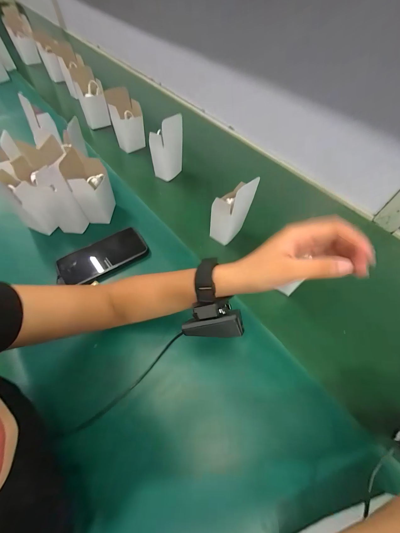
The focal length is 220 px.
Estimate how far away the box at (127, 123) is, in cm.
63.8
